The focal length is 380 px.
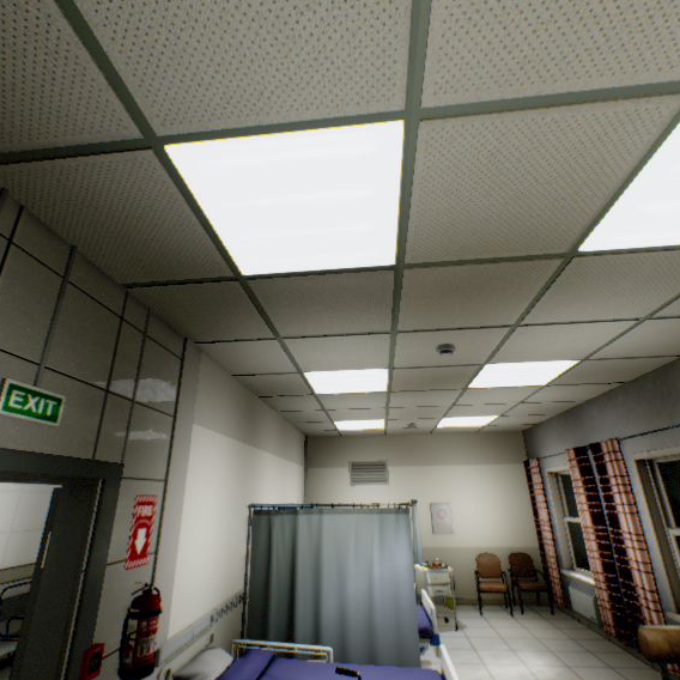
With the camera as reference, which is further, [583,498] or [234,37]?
[583,498]

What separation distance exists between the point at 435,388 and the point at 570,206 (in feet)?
11.0

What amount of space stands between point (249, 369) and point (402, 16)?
3457mm

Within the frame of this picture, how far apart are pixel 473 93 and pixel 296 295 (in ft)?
5.25

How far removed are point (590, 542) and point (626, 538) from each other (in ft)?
3.00

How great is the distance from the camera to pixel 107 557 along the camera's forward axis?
217 cm

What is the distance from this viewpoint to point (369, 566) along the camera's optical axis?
405 centimetres

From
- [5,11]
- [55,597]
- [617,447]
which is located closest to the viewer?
[5,11]

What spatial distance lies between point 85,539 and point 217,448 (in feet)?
5.88

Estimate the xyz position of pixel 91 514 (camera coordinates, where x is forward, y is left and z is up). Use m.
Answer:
(2.11, 1.40, -0.98)

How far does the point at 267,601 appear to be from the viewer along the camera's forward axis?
3.96 metres

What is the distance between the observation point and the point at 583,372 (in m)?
4.47

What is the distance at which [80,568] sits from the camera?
200cm

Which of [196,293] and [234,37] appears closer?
[234,37]

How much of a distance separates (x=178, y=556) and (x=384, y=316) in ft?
8.23

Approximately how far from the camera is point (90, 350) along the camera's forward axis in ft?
7.18

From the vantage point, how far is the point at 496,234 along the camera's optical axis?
6.86 ft

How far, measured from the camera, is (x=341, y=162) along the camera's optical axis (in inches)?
64.3

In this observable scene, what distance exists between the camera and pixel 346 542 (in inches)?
163

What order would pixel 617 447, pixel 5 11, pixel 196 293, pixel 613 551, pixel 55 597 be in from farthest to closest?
pixel 613 551, pixel 617 447, pixel 196 293, pixel 55 597, pixel 5 11

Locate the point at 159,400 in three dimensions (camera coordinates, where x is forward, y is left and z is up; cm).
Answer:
(286, 136, -46)

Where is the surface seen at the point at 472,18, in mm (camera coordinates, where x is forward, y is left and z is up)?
(1165, -388, 945)

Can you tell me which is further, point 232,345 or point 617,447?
point 617,447
